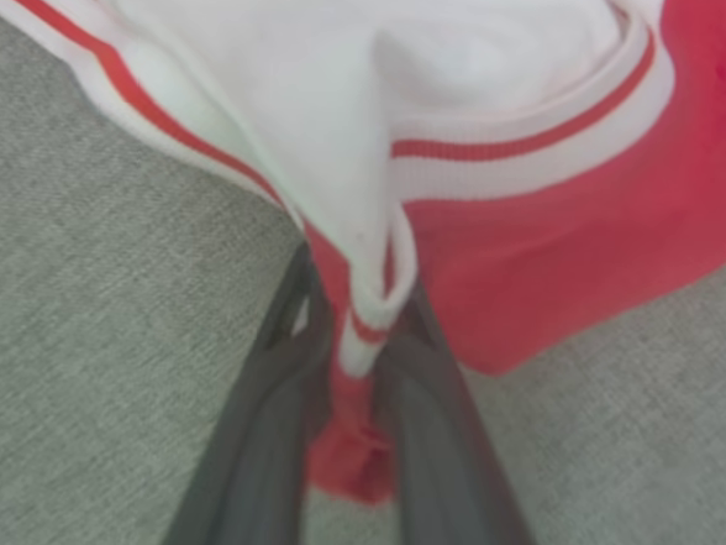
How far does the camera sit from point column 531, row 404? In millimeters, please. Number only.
137
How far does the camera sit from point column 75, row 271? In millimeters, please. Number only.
132
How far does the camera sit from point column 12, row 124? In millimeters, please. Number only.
131
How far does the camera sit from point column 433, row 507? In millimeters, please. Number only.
65
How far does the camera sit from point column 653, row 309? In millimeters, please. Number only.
137
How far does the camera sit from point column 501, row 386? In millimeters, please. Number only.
136
